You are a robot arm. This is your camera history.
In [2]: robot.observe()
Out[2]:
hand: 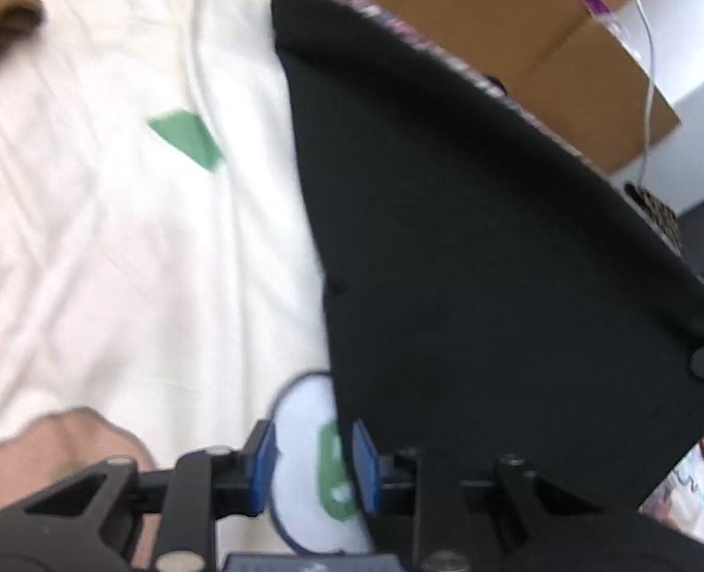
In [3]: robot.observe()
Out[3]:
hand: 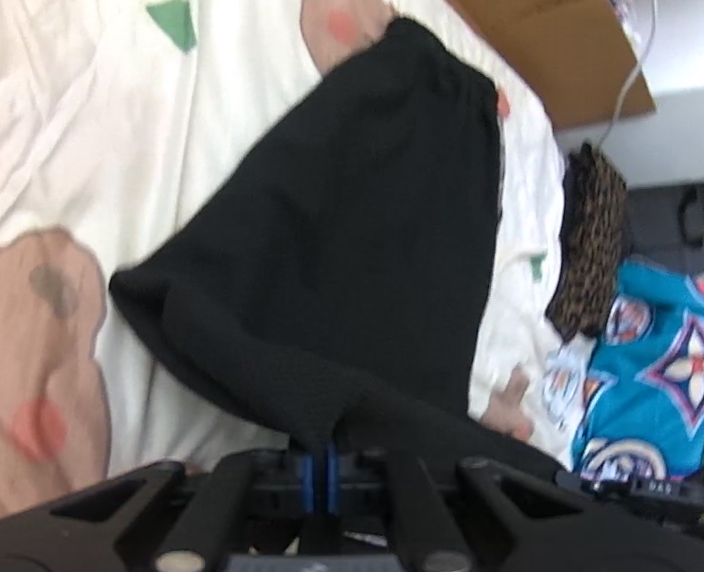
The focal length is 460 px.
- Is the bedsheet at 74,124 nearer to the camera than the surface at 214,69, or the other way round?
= bedsheet at 74,124
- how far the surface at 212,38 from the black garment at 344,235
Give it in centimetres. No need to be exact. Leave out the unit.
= 17
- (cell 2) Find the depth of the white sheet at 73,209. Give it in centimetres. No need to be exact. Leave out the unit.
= 18
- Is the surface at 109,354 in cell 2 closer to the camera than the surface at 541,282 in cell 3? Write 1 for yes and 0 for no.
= 1
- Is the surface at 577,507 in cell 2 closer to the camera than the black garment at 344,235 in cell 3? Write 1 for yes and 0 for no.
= 1
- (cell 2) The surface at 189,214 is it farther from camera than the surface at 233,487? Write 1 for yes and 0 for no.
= 1
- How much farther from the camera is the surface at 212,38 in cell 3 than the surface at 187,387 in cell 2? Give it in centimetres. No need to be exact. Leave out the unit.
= 10
